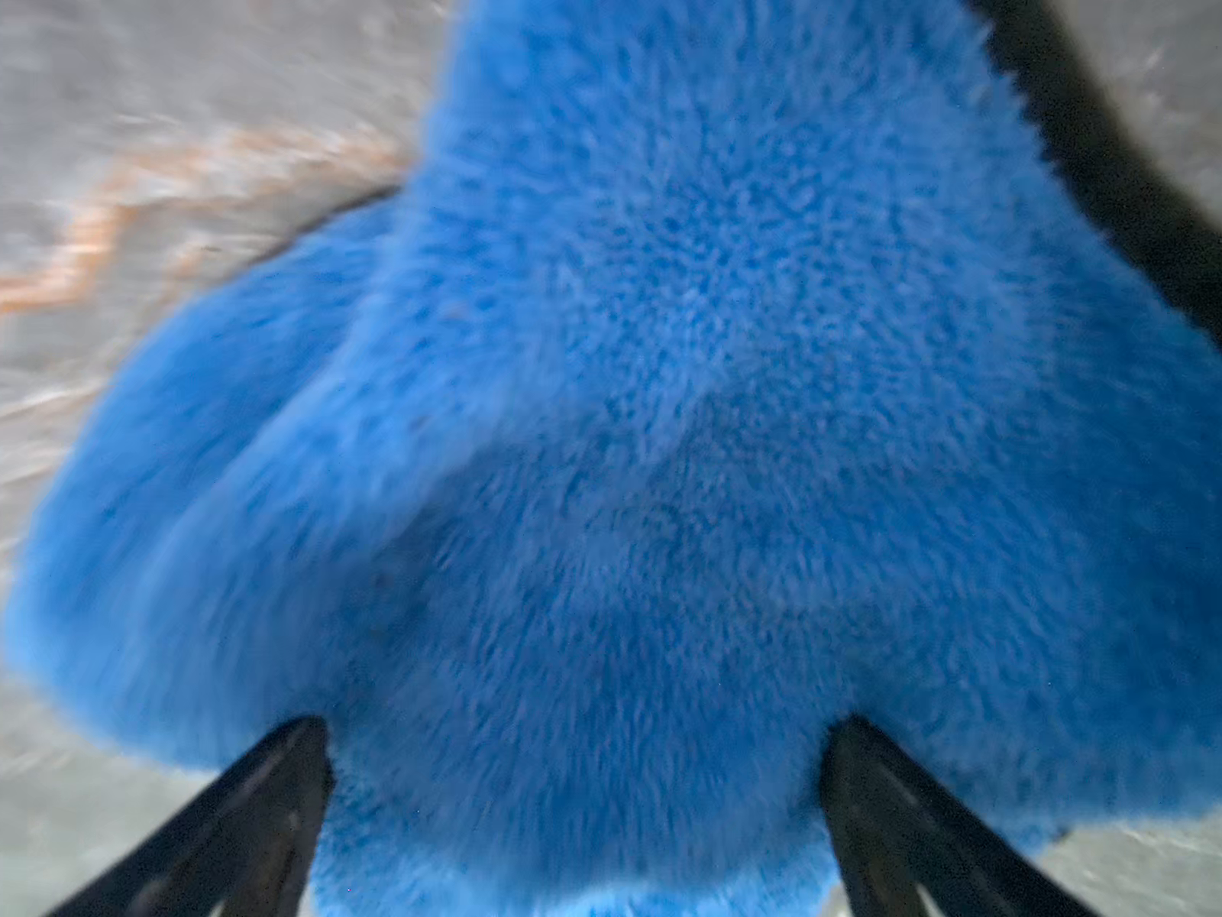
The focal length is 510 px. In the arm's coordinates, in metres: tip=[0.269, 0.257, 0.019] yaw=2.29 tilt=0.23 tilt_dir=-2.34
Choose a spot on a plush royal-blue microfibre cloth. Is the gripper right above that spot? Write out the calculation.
Plush royal-blue microfibre cloth: at (705, 398)
Going straight down, the gripper lands at: (590, 751)
Error right in the image ≈ 0.017 m
Error up in the image ≈ 0.061 m
Image right, in the arm's axes = (cos(yaw), sin(yaw)) = (cos(2.29), sin(2.29)) = (-0.659, 0.752)
Image up, in the arm's axes = (-sin(yaw), cos(yaw)) = (-0.752, -0.659)
Move = error right × image right + error up × image up = 0.017 × (-0.659, 0.752) + 0.061 × (-0.752, -0.659) = (-0.057, -0.027) m
Target = tip + move = (0.269, 0.257) + (-0.057, -0.027) = (0.212, 0.230) m
Length of the move = √((-0.057)² + (-0.027)²) = 0.063 m
Lined up (within 0.02 m)? 0.063 ≥ 0.02, so no
